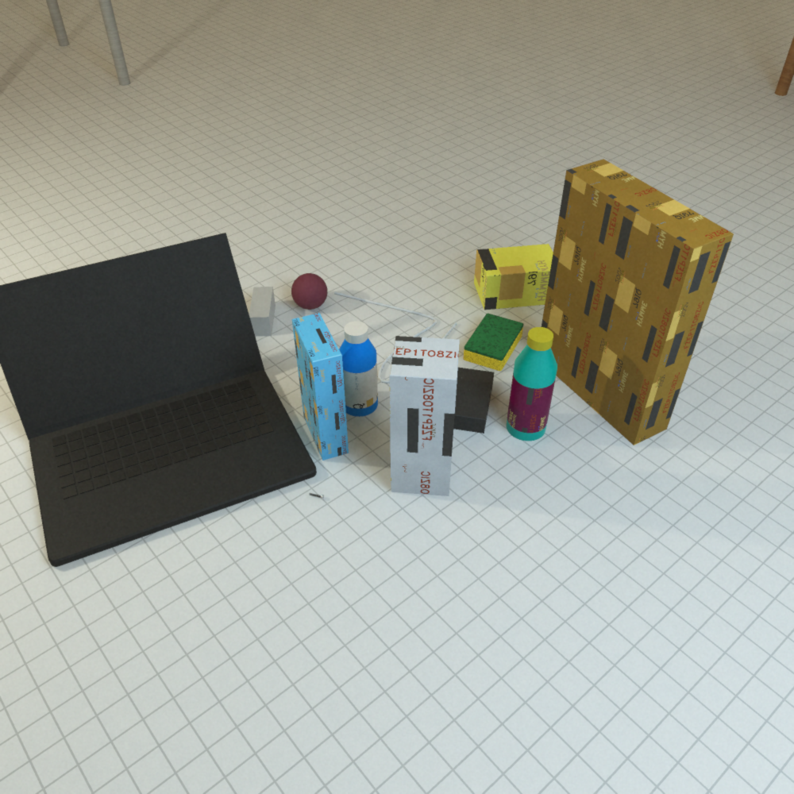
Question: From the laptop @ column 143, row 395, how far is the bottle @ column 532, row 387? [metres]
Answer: About 0.516 meters.

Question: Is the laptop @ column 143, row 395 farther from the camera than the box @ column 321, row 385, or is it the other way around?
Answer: The laptop.

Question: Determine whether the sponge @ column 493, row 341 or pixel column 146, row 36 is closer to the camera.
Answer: The sponge @ column 493, row 341.

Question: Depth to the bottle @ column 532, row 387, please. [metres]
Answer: About 0.921 meters.

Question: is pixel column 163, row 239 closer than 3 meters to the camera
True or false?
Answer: True.

